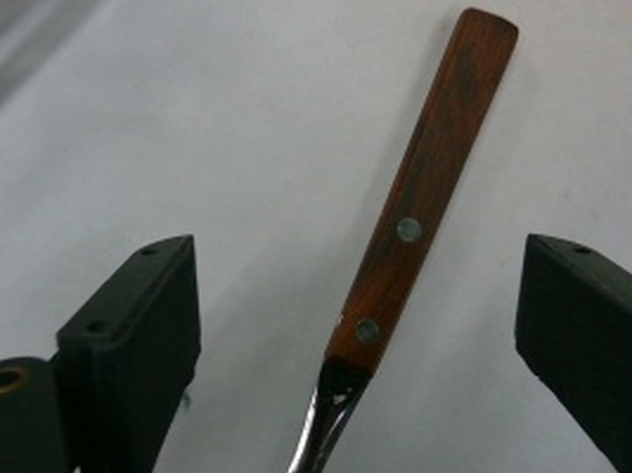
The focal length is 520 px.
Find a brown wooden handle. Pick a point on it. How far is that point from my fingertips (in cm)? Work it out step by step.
Where the fingertips would meet: pixel (363, 266), depth: about 11.4 cm
Brown wooden handle: pixel (484, 36), depth: about 13.3 cm
Forward = object depth - fingertip depth = 13.3 - 11.4 = 1.9 cm
Right of the fingertips: about 3.3 cm
Down from the fingertips: about -5.9 cm
Straight-line distance = sqrt(forward^2 + right^2 + down^2) = sqrt(1.9^2 + 3.3^2 + (-5.9)^2) = 7.0 cm
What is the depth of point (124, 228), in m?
0.132
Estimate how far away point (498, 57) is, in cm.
13.3
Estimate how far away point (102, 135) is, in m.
0.134
